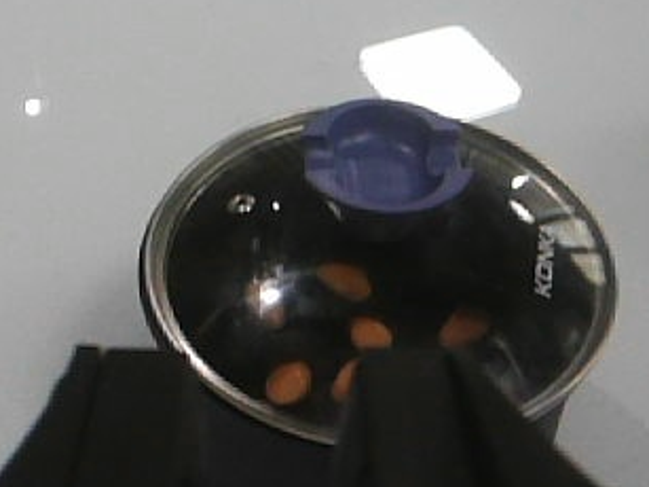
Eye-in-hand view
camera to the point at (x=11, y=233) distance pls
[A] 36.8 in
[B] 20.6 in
B
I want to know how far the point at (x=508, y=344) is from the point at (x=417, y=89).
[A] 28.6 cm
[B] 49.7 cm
A
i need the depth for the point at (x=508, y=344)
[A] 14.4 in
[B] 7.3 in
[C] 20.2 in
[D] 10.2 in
A
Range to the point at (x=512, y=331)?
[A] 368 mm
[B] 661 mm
A
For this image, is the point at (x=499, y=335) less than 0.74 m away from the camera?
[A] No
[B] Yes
B
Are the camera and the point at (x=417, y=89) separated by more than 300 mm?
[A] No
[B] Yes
B
